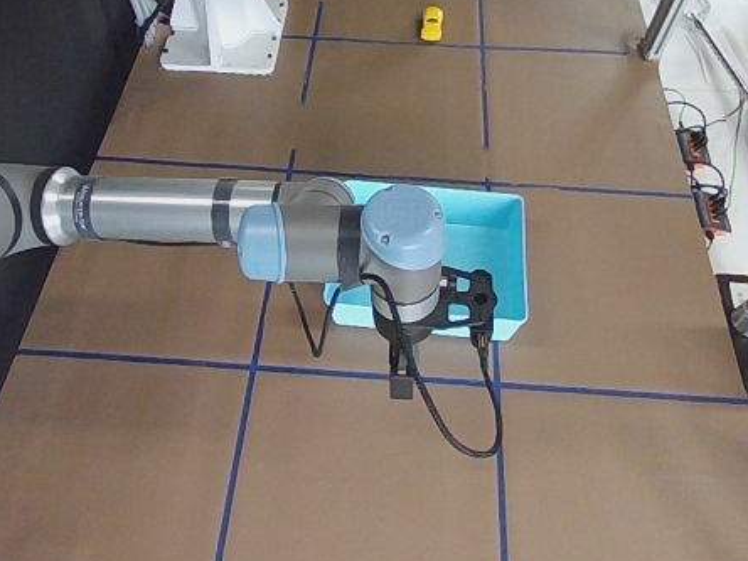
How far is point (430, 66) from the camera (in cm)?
142.9
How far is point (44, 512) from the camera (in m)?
0.903
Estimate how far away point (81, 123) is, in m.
1.398
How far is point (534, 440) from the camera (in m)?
0.957
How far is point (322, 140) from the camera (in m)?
1.301
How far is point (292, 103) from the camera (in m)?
1.359
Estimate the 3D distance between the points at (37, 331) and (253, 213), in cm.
69.0
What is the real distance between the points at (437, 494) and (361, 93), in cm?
82.4
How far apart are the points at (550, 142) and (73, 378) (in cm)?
99.3
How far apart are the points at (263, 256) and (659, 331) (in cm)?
78.3
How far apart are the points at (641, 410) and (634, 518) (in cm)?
16.0
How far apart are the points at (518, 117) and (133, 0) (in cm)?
89.3
